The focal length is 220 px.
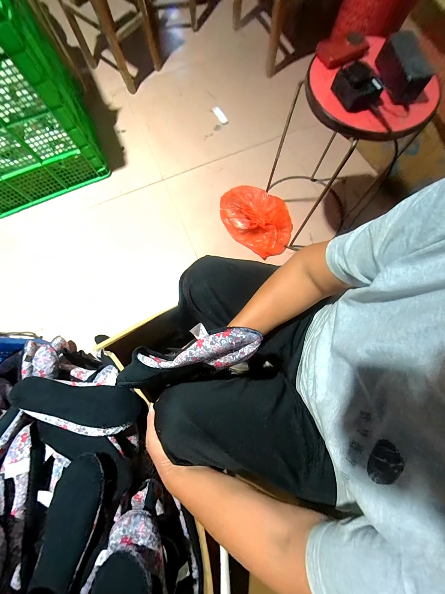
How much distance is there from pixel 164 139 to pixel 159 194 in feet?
1.43

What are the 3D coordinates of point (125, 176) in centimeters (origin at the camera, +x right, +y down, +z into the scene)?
(-47.0, -58.3, 108.5)

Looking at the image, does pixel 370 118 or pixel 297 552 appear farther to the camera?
pixel 370 118

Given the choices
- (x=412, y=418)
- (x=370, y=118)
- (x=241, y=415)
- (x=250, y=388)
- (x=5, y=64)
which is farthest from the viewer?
(x=5, y=64)

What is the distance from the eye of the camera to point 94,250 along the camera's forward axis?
3.641 ft

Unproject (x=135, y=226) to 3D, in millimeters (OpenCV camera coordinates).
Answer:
(-430, -348, 1108)

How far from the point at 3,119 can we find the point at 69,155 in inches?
7.86

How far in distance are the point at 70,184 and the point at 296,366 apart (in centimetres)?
121.9

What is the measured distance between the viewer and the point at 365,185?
1.07 m

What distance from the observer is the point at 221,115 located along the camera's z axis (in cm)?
110.1

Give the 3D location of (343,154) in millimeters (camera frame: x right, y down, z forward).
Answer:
(447, -525, 827)

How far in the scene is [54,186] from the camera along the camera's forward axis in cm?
100.6

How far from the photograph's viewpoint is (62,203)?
102.1cm

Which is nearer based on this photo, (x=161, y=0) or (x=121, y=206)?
(x=121, y=206)

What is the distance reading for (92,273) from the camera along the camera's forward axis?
111.5cm

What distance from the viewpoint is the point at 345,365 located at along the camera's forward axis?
1.028ft

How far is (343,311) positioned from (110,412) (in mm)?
506

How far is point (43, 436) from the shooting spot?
0.47m

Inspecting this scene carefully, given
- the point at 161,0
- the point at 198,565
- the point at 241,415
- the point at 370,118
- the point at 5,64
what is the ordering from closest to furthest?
the point at 241,415 < the point at 198,565 < the point at 370,118 < the point at 5,64 < the point at 161,0

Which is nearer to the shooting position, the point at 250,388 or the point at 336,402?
the point at 336,402

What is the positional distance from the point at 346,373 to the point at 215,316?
10.05 inches

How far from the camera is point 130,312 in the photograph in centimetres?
107.1

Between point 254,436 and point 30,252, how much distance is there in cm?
121.1
